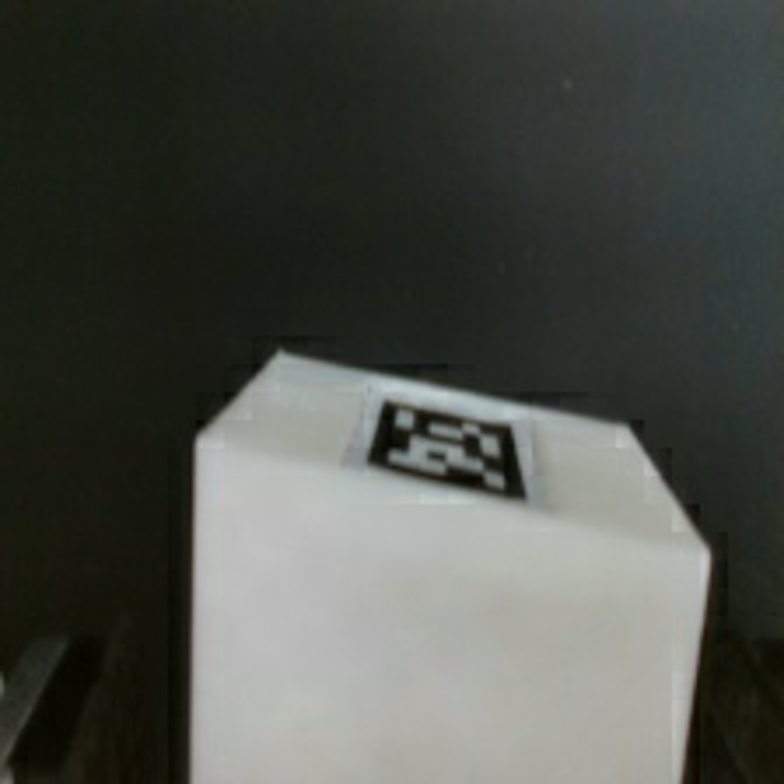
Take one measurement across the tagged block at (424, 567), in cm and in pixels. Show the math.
True span ≈ 6.0 cm
Edges: (194, 567), (708, 567)
Span in pixels = 708 - 194 = 514 px
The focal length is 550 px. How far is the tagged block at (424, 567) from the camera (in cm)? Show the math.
Depth = focal length * true span / span in pixels = 550 * 6.0 / 514 = 6.4 cm
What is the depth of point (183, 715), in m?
0.104
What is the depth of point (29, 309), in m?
0.098
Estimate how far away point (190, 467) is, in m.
0.099
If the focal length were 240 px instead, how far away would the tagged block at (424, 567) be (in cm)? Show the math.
Depth = focal length * true span / span in pixels = 240 * 6.0 / 514 = 2.8 cm
